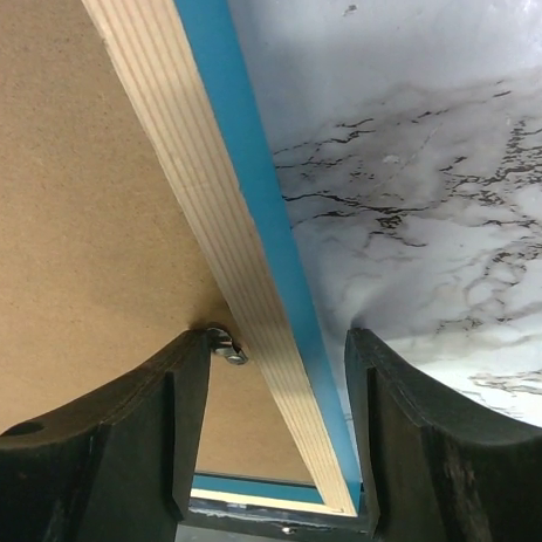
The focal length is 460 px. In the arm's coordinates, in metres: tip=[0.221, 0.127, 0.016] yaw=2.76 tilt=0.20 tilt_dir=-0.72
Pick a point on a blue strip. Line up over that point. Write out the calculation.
Blue strip: at (206, 19)
Spot straight below the gripper: (278, 339)
Error right in the image: about -0.008 m
Error up in the image: about 0.096 m
Image right, in the arm's axes = (cos(yaw), sin(yaw)) = (cos(2.76), sin(2.76)) = (-0.928, 0.372)
Image up, in the arm's axes = (-sin(yaw), cos(yaw)) = (-0.372, -0.928)
Move = error right * image right + error up * image up = -0.008 * (-0.928, 0.372) + 0.096 * (-0.372, -0.928) = (-0.028, -0.092) m
Target = tip + move = (0.221, 0.127) + (-0.028, -0.092) = (0.193, 0.035) m
Distance to move = sqrt((-0.028)^2 + (-0.092)^2) = 0.096 m
Lined up before the move (within 0.02 m)? 0.096 >= 0.02, so no
